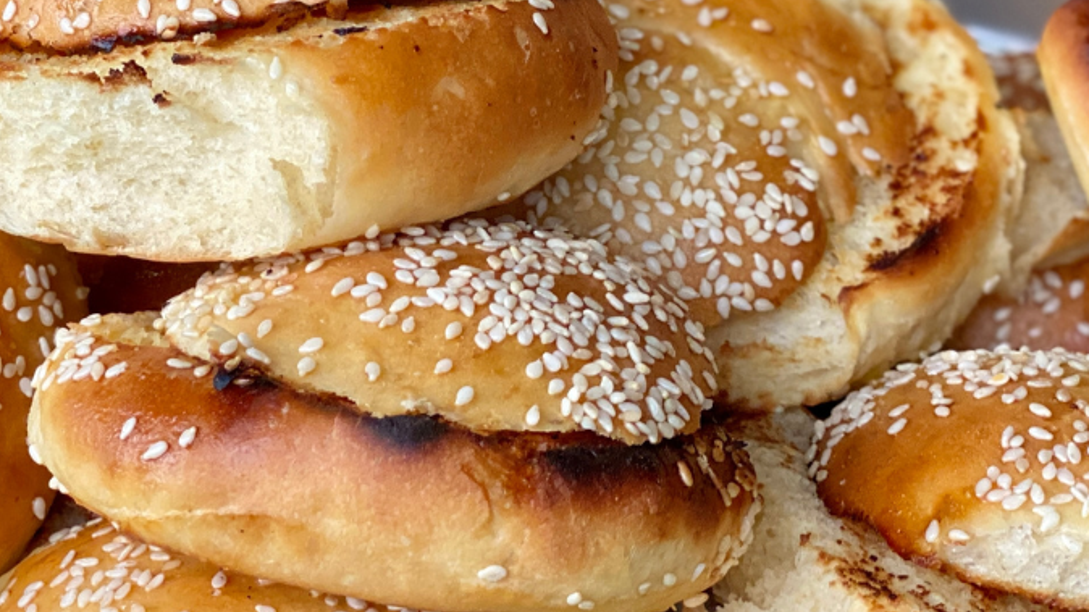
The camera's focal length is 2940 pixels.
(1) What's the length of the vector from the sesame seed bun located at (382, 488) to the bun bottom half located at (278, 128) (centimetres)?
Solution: 5 cm
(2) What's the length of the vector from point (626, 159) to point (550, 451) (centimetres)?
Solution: 7 cm
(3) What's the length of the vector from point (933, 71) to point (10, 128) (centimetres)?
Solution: 17 cm
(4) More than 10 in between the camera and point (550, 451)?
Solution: yes
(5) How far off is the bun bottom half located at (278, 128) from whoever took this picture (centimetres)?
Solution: 42 cm
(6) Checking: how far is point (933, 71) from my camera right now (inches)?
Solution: 20 in
